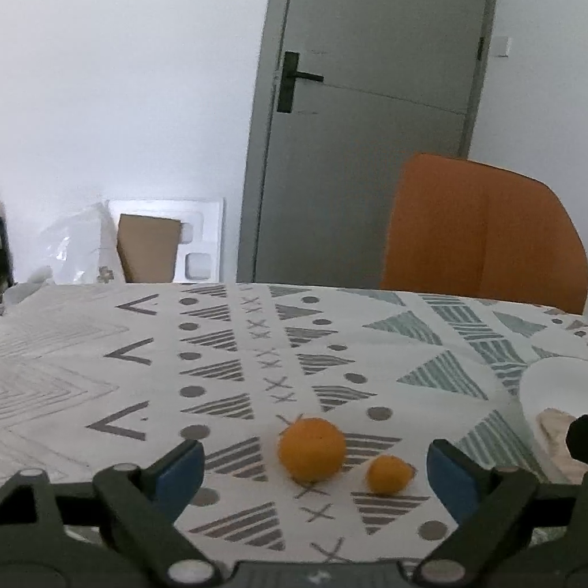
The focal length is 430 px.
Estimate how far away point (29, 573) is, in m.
0.050
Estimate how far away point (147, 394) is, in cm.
28.0
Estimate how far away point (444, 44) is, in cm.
130.4
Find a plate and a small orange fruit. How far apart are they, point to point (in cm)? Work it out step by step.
Plate: at (582, 386), depth: about 32.9 cm
Small orange fruit: at (387, 474), depth: about 23.4 cm
Offset in the image plane: about 19.9 cm
Depth offset = 32.9 - 23.4 = 9.5 cm
Distance = sqrt(offset in the image plane^2 + depth offset^2) = sqrt(19.9^2 + 9.5^2) = 22.1 cm
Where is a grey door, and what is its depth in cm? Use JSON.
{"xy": [369, 115], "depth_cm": 142.3}
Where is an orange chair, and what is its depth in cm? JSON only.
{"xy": [484, 231], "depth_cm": 75.3}
